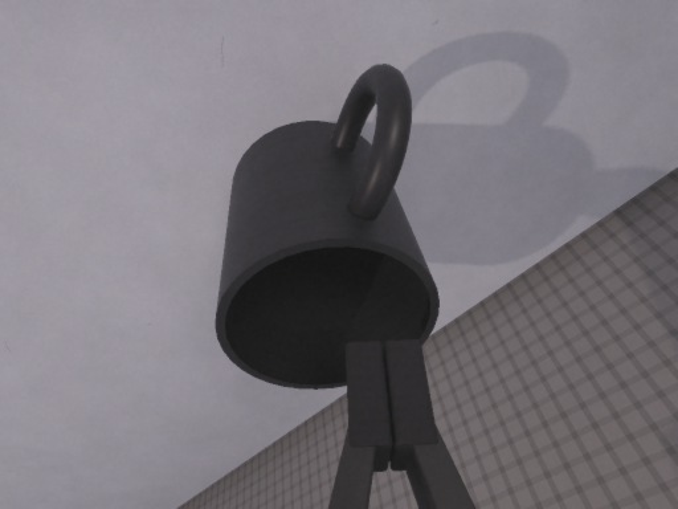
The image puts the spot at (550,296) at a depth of 245 millimeters.
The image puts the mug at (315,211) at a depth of 126 millimeters.
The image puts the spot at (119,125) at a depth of 167 millimeters.
